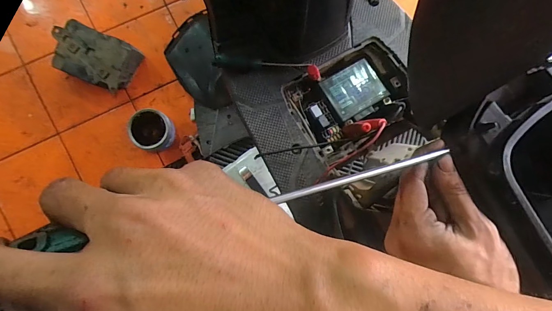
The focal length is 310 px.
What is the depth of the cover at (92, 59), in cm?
82.6
